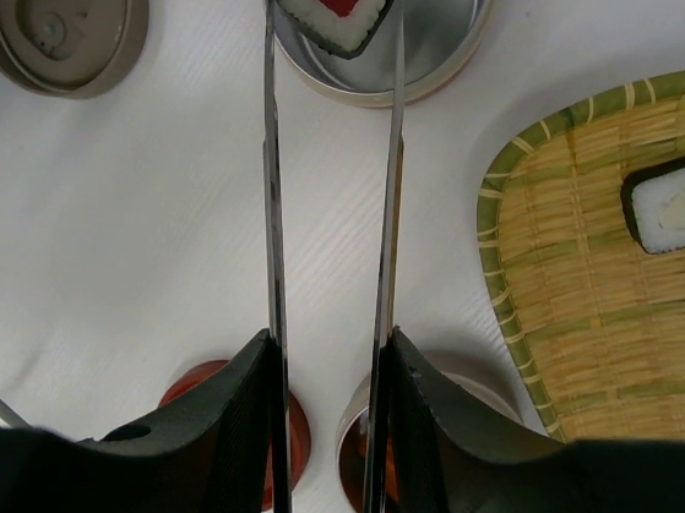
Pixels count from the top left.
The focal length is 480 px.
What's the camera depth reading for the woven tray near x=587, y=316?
27.4 cm

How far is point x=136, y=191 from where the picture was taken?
33.1 cm

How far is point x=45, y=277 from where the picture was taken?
36.3 cm

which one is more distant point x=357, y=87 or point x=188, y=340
point x=188, y=340

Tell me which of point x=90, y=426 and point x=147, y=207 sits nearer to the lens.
point x=147, y=207

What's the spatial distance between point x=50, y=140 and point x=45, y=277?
10.3 cm

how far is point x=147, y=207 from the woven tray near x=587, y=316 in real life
29.0 cm

